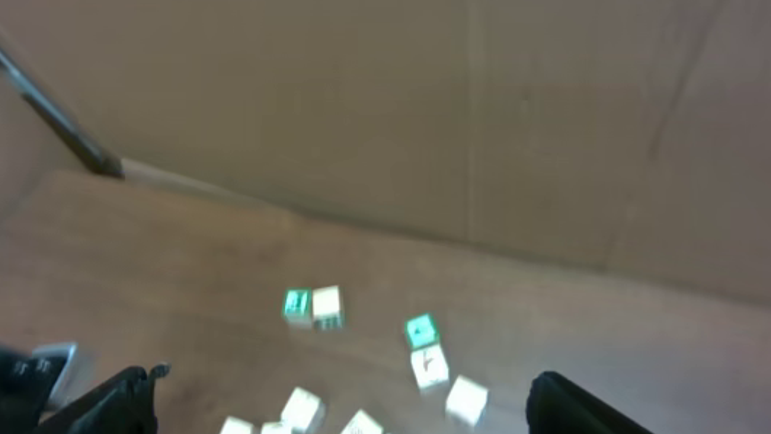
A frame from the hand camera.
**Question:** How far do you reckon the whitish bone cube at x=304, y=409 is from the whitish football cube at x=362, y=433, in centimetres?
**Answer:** approximately 6.2 cm

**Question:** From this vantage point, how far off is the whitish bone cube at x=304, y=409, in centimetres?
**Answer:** approximately 45.7 cm

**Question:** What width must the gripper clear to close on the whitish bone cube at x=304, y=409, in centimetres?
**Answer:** approximately 3.6 cm

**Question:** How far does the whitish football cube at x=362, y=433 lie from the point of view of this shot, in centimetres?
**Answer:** approximately 43.3 cm

